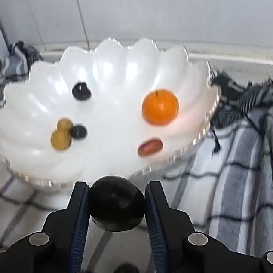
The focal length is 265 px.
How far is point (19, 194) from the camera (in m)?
0.291
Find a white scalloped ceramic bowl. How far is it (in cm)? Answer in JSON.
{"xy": [27, 89], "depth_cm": 37.7}
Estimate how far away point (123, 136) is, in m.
0.333
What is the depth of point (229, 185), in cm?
23.5
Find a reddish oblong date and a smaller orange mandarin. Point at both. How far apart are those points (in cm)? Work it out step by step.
Reddish oblong date: at (150, 147), depth ~ 29.1 cm
Smaller orange mandarin: at (160, 106), depth ~ 31.8 cm
Gap across the image ~ 4.8 cm
Depth gap = 31.8 - 29.1 = 2.7 cm
Total distance = sqrt(gap across the image**2 + depth gap**2) = sqrt(4.8**2 + 2.7**2) = 5.5 cm
